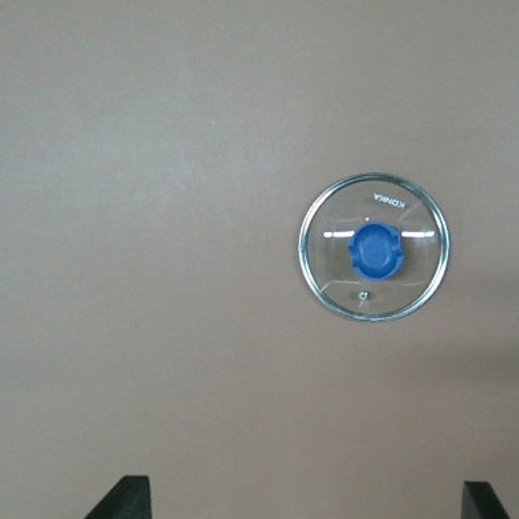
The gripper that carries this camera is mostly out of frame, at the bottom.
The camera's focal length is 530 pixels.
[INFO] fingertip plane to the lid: 0.408 metres
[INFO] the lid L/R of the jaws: Right
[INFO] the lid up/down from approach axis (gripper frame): Up 0.096 metres
